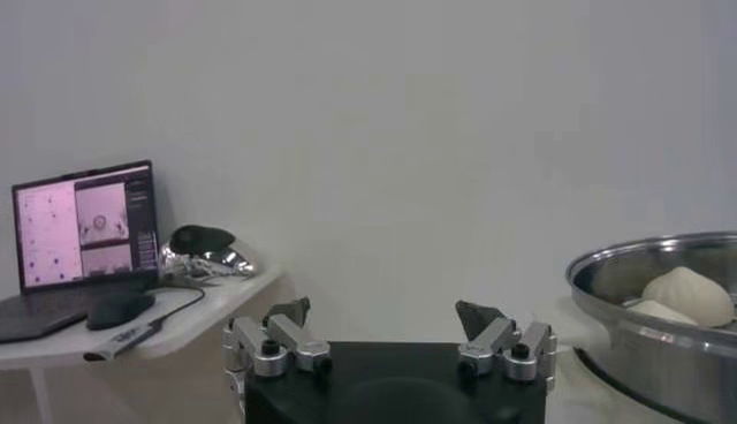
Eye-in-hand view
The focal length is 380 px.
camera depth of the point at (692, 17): 63 centimeters
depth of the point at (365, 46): 73 centimeters
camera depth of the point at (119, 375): 87 centimeters
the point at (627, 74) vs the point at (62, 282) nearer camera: the point at (627, 74)
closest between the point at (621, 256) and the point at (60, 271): the point at (621, 256)
